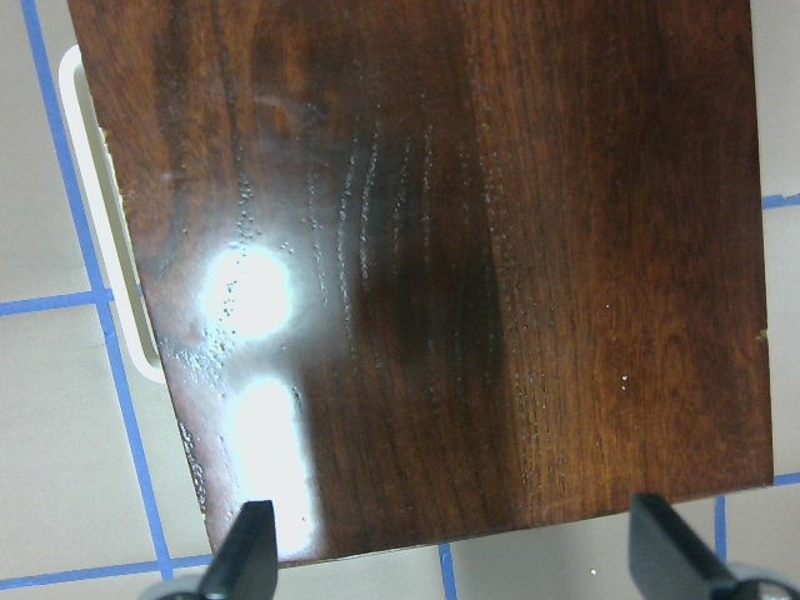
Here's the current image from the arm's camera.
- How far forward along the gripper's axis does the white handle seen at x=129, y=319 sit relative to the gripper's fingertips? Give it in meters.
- 0.178m.
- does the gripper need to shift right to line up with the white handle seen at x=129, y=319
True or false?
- False.
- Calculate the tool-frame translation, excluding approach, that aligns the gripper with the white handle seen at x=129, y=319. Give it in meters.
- Left: 0.172m, then up: 0.028m.
